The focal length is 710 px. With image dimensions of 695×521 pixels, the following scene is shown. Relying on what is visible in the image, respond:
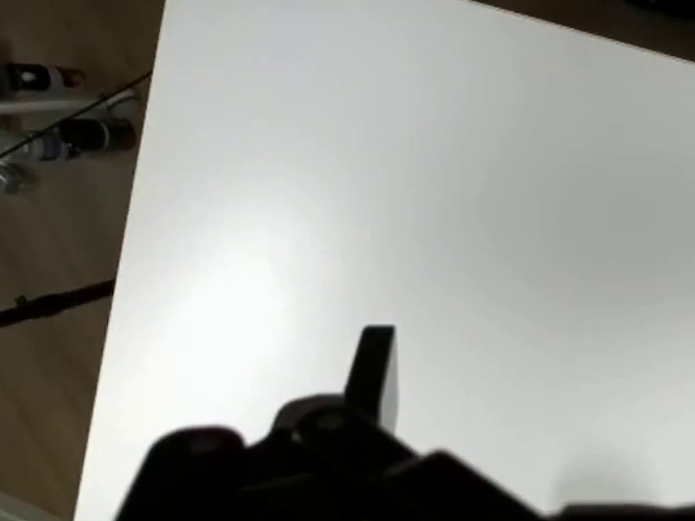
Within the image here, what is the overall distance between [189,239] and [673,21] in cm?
91.1

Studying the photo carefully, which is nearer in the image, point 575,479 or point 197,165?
point 575,479

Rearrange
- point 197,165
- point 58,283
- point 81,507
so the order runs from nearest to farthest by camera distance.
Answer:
1. point 197,165
2. point 81,507
3. point 58,283

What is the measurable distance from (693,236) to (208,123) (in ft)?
1.43

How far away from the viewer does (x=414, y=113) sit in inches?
23.52

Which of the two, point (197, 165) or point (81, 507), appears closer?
point (197, 165)

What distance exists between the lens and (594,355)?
1.878 ft

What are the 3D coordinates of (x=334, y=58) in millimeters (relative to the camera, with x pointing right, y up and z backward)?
(-10, 173, -617)

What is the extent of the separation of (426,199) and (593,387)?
21.5 centimetres

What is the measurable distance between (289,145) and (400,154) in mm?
104

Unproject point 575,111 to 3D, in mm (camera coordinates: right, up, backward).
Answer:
(181, 119, -545)

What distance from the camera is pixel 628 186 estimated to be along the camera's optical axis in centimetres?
53.8

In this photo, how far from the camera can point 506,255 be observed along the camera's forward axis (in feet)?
1.92

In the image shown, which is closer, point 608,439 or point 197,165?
point 608,439

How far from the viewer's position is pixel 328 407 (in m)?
0.12

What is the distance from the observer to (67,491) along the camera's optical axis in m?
1.90

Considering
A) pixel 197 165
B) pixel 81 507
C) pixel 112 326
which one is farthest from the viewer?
pixel 81 507

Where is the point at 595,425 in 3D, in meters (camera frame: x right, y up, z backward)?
(0.211, -0.142, -0.582)

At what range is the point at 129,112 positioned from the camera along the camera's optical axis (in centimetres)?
160.8

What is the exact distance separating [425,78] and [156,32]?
3.747 feet

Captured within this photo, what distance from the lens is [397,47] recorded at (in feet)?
1.95

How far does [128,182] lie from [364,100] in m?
1.14

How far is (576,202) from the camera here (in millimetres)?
556
